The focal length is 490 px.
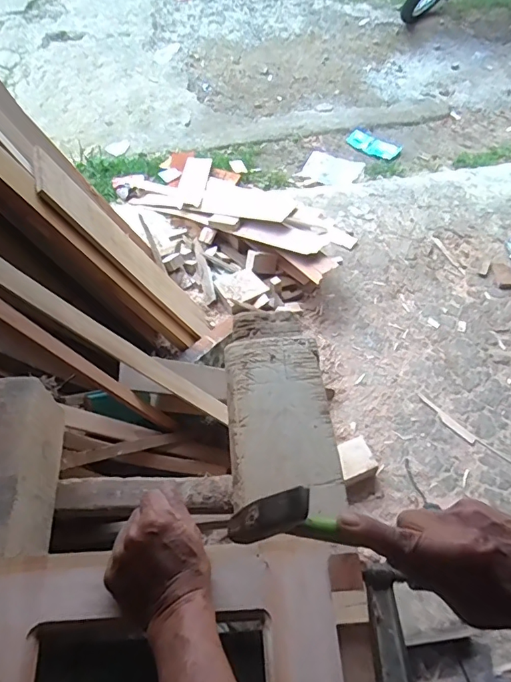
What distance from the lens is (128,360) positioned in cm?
86.0

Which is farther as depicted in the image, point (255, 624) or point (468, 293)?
point (468, 293)

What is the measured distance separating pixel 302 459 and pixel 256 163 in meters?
1.802

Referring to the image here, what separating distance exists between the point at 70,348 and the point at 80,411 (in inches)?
7.47

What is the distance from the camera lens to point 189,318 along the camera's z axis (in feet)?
4.708

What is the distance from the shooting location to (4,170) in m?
0.863

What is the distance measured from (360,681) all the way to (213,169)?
6.431ft

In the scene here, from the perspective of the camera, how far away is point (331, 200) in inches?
73.57

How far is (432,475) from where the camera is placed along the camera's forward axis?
4.290ft

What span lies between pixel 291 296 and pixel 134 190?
2.827ft

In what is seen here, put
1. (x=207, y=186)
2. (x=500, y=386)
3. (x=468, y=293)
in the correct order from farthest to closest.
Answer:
(x=207, y=186), (x=468, y=293), (x=500, y=386)

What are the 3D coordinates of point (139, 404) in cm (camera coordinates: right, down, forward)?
(-24.8, 13.6, 104.1)

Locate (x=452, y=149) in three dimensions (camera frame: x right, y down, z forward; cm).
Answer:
(87.4, -85.1, 216.5)

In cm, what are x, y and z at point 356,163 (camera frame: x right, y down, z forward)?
(44.1, -77.5, 212.8)

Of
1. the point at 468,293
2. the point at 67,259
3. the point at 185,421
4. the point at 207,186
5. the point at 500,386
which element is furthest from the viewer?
the point at 207,186

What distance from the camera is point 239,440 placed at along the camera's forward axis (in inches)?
25.38

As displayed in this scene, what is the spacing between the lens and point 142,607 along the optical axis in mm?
430

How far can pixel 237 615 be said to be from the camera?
459mm

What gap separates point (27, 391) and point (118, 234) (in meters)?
0.610

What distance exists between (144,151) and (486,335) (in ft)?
5.411

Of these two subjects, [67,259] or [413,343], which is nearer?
[67,259]

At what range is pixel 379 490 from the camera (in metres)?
1.287
